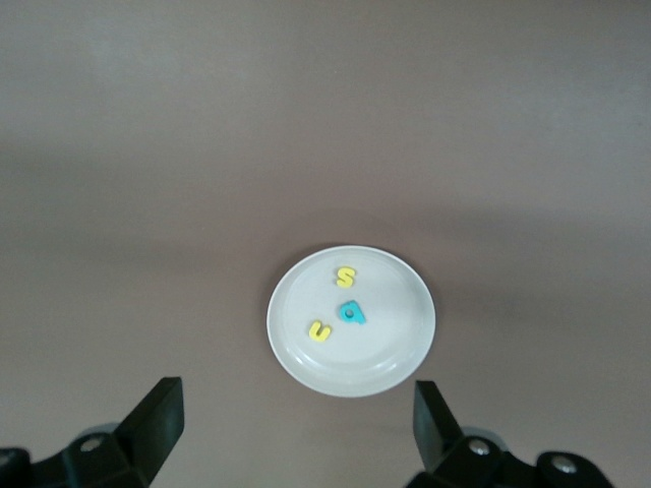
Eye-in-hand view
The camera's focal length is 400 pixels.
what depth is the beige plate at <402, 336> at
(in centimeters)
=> Approx. 48.6 centimeters.
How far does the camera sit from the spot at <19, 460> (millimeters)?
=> Approx. 101 millimeters.
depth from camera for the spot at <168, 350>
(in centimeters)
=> Approx. 50.6 centimeters.
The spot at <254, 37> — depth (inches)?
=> Approx. 15.7 inches.
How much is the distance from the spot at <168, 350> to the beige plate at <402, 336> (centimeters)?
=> Approx. 29.9 centimeters.
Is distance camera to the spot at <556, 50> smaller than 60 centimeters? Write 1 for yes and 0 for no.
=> 1
